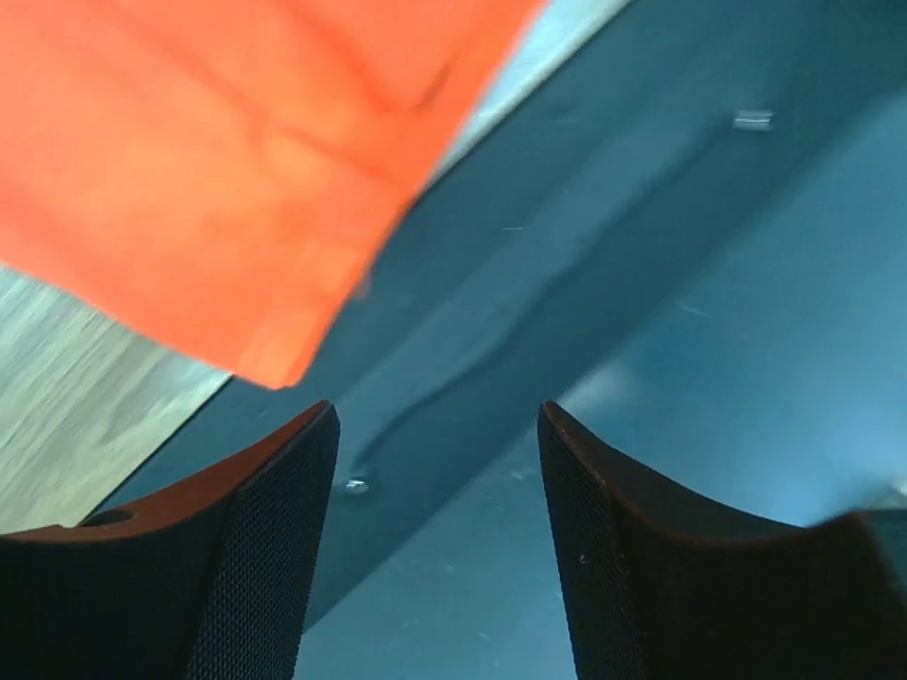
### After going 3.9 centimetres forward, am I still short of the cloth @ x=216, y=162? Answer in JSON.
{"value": true}

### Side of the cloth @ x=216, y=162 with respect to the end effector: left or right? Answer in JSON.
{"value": "left"}

